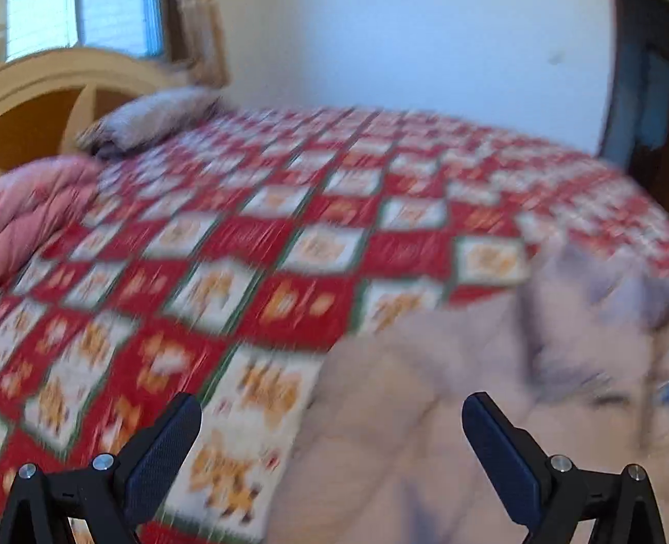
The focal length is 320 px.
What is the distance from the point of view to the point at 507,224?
371 millimetres

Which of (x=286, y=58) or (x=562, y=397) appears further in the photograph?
(x=286, y=58)

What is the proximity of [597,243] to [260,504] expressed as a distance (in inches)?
20.14

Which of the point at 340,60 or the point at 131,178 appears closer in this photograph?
the point at 131,178

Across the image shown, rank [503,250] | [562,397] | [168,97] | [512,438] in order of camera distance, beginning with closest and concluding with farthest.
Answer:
1. [512,438]
2. [562,397]
3. [503,250]
4. [168,97]

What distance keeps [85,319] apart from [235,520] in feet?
0.880

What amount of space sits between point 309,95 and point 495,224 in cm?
180.1

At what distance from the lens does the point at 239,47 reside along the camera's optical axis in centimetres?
158.3

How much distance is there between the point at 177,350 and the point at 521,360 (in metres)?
0.261

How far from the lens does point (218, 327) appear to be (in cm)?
26.2

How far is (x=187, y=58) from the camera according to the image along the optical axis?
4.263ft

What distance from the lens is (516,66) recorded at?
1373 millimetres

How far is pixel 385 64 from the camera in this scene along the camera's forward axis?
158.7 cm

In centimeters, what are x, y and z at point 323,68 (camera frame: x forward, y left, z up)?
(166.2, 6.2, 125.7)

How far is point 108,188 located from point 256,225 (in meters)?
0.509

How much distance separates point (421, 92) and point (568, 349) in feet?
6.288

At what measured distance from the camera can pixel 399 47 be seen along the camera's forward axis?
1502 mm

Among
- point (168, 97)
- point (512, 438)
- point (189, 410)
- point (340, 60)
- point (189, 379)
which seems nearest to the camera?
point (512, 438)

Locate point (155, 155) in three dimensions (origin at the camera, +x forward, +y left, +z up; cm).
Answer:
(76.1, 50.5, 34.5)

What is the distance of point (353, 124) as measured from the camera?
82.5 cm

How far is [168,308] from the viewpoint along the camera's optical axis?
27.2 centimetres

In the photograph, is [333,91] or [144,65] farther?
[333,91]

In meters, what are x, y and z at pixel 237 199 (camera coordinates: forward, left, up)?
(0.433, 0.138, 0.105)
